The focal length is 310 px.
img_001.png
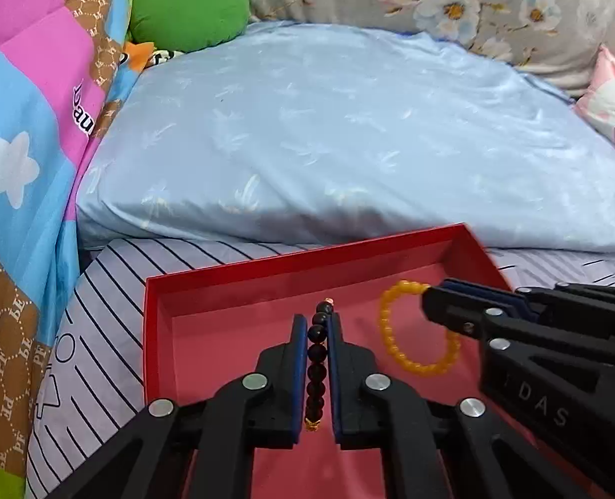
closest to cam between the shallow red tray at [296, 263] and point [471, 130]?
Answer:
The shallow red tray at [296, 263].
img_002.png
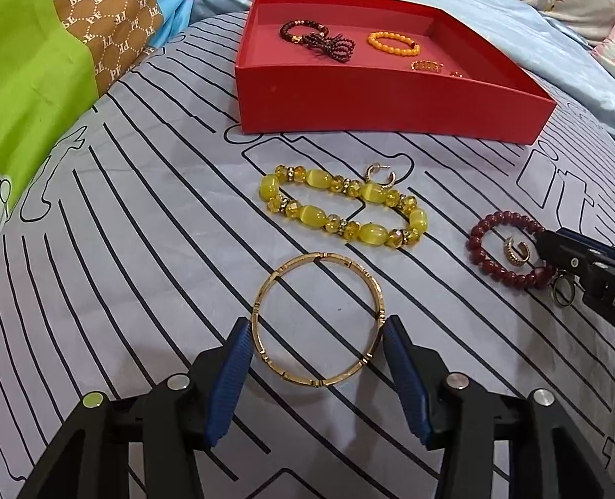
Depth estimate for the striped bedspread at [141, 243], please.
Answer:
The camera is 14.3 centimeters from the striped bedspread at [141, 243].
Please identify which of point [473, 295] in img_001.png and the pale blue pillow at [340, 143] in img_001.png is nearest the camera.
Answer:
It looks like point [473, 295] in img_001.png is nearer.
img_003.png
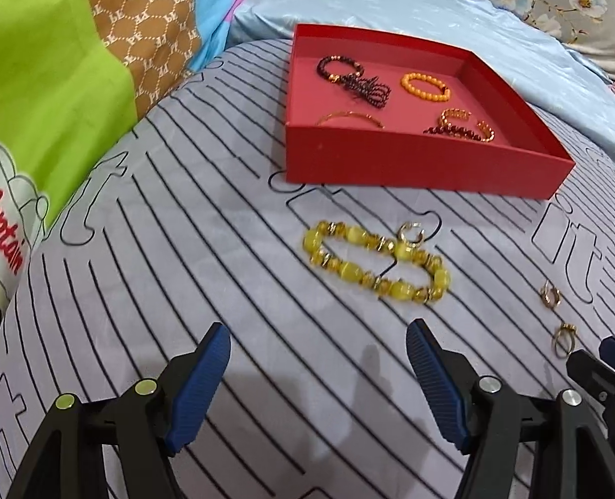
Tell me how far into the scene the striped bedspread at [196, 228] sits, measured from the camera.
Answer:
About 18.4 centimeters.
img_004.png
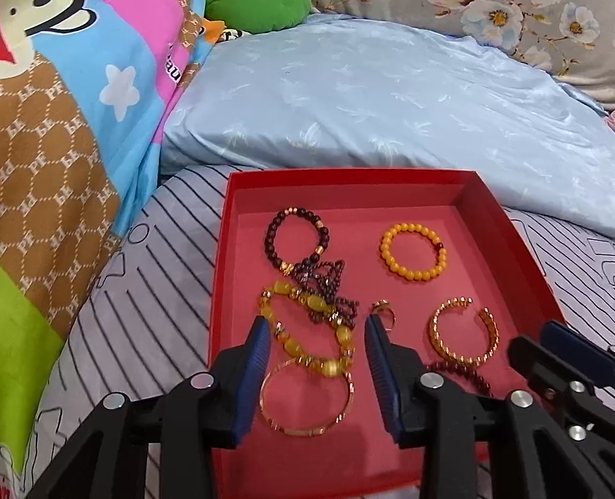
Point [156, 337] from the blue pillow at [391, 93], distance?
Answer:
That's roughly 43.9 centimeters.
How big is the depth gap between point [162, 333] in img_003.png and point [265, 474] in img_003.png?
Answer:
Point [162, 333] in img_003.png is 3.4 centimeters farther back.
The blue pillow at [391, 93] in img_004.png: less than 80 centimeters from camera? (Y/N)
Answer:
Y
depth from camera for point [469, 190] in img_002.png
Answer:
Roughly 17.3 centimeters from the viewpoint.
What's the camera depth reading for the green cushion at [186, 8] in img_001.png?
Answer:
Roughly 51.9 centimeters.
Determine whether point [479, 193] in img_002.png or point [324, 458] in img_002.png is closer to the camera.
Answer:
The nearer one is point [324, 458] in img_002.png.
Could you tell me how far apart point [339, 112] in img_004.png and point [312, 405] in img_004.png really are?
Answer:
Close to 32.1 centimeters.
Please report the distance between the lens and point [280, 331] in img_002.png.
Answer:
I'd say 12.7 centimeters.
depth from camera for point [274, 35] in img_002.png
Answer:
The depth is 28.2 centimeters.
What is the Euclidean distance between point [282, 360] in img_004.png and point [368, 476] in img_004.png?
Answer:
About 9.9 centimeters, straight-line.
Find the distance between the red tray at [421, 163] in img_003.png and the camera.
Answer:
19.0 centimeters, roughly.
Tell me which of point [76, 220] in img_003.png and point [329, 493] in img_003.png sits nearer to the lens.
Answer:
It's point [329, 493] in img_003.png.
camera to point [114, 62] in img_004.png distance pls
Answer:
22.6 centimeters or so.
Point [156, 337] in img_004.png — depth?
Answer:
20.4 centimeters, roughly.
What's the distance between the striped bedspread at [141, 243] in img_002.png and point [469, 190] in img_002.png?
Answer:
Close to 19.4 centimeters.
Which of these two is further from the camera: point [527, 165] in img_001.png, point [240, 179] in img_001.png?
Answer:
Point [527, 165] in img_001.png sits farther back.
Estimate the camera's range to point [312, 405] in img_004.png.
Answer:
It's 18.1 centimeters away.
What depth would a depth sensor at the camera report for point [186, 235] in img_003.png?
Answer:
Around 18.1 centimeters.
